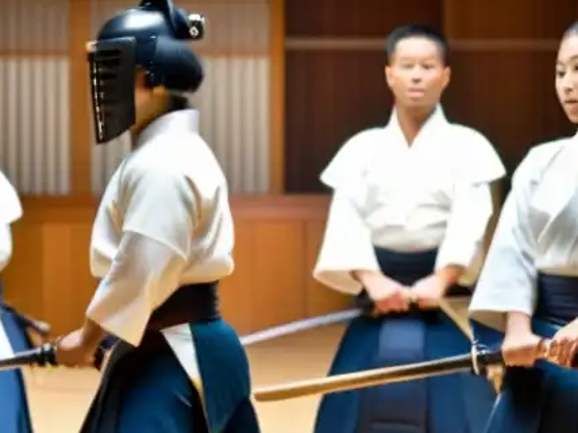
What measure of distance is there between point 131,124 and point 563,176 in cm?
85

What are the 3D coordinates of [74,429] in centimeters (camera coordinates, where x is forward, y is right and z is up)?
(751, -79, -79)

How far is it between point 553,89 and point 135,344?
21.8 feet

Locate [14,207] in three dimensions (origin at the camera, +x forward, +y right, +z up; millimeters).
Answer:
(5024, -681, 23)

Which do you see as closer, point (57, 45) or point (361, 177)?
point (361, 177)

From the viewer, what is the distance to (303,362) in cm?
941

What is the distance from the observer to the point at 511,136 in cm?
1055

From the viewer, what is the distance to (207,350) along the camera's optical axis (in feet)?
12.8

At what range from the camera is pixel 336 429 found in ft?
16.8

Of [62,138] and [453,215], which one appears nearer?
[453,215]

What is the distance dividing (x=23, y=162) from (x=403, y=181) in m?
5.21

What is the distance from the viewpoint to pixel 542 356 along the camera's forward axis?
3733mm

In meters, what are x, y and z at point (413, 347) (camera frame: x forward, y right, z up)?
(5.06, 0.32, -0.33)

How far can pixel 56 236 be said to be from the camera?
1013cm

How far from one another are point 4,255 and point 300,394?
1293 mm

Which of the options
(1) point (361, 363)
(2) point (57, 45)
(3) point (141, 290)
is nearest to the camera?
(3) point (141, 290)

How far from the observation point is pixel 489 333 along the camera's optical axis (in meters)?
4.15

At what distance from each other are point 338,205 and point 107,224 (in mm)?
1392

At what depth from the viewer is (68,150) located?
1012 cm

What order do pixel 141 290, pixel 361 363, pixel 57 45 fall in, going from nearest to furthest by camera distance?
pixel 141 290
pixel 361 363
pixel 57 45

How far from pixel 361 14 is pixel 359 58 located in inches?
9.2

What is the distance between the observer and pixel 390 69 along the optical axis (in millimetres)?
5361

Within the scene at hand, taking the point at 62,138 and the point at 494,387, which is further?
the point at 62,138
